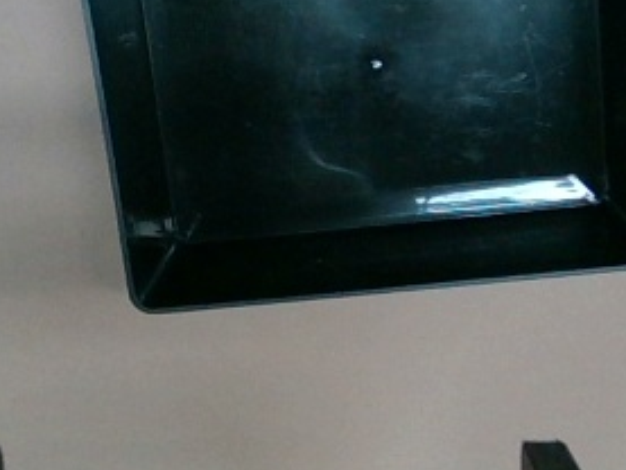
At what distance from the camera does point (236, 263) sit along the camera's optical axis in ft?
1.878

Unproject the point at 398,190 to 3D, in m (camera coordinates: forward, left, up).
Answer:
(0.601, -0.059, 0.031)

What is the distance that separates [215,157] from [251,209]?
0.044 meters

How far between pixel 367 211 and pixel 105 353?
221mm

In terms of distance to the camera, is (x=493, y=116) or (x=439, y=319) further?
(x=439, y=319)

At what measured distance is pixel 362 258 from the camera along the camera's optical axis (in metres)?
0.555

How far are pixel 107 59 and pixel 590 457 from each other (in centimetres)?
44.6

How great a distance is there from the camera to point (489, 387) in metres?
0.646

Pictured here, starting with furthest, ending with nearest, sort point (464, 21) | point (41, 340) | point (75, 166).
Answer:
point (41, 340) → point (75, 166) → point (464, 21)

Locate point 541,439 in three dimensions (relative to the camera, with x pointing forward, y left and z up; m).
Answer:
(0.656, -0.167, -0.148)

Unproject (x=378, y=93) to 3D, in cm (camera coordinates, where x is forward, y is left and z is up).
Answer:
(58.0, -4.4, 9.5)

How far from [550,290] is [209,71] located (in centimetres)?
28.2

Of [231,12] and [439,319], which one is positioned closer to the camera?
[231,12]

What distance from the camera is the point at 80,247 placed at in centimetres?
62.9

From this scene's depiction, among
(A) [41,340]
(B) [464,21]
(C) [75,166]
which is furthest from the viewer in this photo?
(A) [41,340]

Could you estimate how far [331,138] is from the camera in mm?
592

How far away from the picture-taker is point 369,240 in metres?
0.584

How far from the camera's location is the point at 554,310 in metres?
0.625

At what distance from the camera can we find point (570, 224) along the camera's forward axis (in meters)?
0.563

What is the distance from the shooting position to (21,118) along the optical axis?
1.969 ft

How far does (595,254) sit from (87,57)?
1.154ft

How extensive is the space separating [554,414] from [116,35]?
16.05 inches

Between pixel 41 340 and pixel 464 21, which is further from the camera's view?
pixel 41 340
